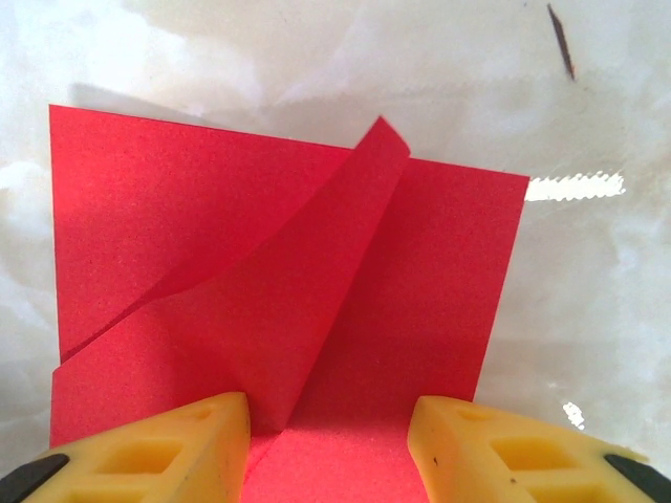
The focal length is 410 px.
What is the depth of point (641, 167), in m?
0.07
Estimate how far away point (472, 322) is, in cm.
8.3
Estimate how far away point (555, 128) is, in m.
0.07
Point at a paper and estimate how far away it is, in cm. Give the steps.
Pixel: (320, 280)
Endpoints: (57, 300), (493, 317)
Span in pixels = √((493 - 57)² + (317 - 300)²) = 436 px
Real span ≈ 9.6 cm
Depth = focal length · real span / span in pixels = 410 · 9.6 / 436 = 9.0 cm
